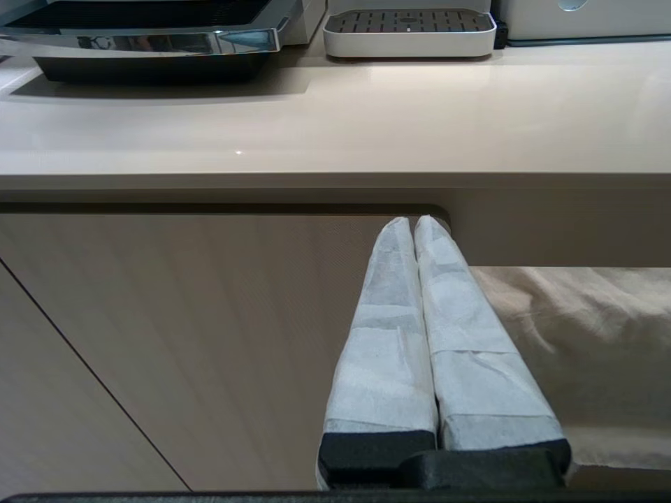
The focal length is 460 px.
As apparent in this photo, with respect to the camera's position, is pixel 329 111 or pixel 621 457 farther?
pixel 621 457

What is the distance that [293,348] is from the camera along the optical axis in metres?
0.492

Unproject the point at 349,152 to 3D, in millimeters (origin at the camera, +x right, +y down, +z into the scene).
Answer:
(13, -79, 361)

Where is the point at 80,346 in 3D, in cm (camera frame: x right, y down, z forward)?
(-28.7, 10.7, 53.7)

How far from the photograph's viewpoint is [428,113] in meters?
0.403

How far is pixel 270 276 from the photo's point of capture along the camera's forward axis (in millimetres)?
418

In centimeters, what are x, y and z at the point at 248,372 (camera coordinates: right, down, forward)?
(-9.9, 14.0, 53.4)

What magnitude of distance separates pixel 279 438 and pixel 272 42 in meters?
0.510

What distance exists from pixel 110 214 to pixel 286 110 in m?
0.177

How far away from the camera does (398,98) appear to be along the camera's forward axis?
0.432m

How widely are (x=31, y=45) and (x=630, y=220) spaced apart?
56.2 cm

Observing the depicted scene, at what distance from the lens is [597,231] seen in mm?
357

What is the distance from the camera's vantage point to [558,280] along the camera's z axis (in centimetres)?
63.8

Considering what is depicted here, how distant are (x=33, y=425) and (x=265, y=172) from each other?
614 mm

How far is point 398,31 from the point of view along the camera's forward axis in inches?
19.32

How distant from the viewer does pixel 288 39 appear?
1.787ft

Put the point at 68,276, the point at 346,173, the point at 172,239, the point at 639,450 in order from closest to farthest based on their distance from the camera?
the point at 346,173 → the point at 172,239 → the point at 68,276 → the point at 639,450

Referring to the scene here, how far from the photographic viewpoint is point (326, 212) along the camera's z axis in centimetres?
36.3

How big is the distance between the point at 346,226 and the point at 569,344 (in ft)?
1.488

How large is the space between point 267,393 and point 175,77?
14.65 inches

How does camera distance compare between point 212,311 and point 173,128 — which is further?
point 212,311

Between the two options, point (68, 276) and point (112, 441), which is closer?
point (68, 276)

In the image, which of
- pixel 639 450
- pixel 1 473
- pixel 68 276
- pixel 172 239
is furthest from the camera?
pixel 1 473
